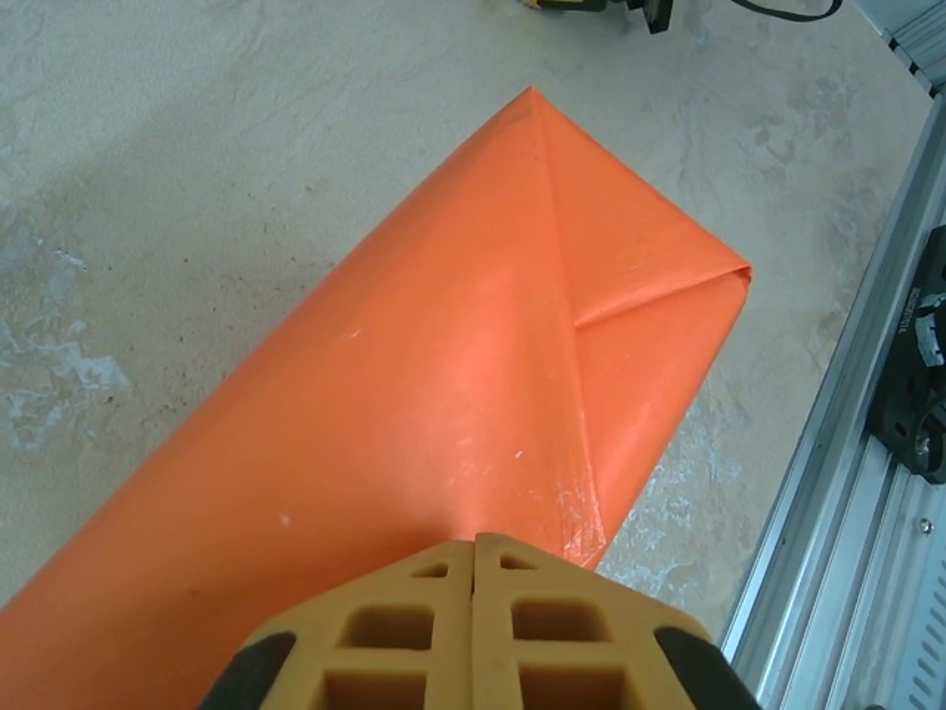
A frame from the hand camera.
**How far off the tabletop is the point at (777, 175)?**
approximately 0 mm

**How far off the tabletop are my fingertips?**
approximately 152 mm

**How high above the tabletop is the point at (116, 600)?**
approximately 150 mm

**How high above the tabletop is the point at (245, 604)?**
approximately 152 mm

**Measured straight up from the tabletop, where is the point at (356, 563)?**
approximately 154 mm

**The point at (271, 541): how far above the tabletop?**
approximately 153 mm

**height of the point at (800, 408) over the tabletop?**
approximately 0 mm

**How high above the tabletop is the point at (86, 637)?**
approximately 148 mm

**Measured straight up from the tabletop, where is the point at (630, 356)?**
approximately 152 mm

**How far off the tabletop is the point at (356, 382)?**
approximately 155 mm

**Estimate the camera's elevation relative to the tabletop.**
approximately 243 mm

